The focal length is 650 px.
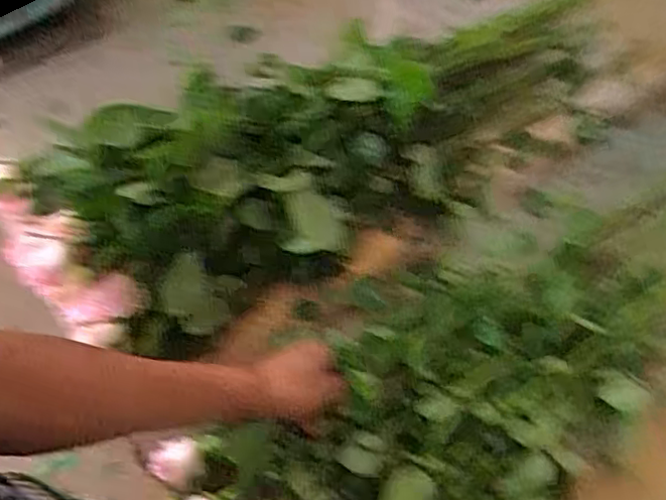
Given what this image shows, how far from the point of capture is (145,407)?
511 mm

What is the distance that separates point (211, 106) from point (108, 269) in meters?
0.228

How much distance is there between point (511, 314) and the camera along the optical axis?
664 millimetres

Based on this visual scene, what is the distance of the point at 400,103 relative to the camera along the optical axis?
2.247 feet

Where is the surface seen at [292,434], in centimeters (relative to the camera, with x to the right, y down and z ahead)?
(-3.8, 17.3, 61.1)

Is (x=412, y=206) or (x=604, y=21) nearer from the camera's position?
(x=412, y=206)

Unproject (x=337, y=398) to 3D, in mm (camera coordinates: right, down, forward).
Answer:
(4, 141, 618)

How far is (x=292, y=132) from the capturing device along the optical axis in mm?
692

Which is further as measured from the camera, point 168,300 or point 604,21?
point 604,21

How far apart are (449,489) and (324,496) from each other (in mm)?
113

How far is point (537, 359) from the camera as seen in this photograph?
640 mm

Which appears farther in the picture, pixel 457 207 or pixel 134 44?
pixel 134 44

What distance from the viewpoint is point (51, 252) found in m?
0.601

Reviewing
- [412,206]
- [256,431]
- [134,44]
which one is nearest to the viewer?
[256,431]

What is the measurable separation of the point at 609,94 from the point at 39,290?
69.6 cm

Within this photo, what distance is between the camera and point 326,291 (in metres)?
0.691

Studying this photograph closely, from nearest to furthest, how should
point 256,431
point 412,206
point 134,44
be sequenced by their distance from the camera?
point 256,431 → point 412,206 → point 134,44

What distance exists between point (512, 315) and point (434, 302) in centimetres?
8.0

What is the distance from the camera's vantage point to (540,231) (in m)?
0.750

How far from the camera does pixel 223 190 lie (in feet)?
2.118

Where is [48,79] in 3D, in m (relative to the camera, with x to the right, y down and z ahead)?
(-0.345, -0.207, 0.795)

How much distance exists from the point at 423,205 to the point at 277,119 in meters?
0.187

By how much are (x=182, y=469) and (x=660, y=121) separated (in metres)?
0.681
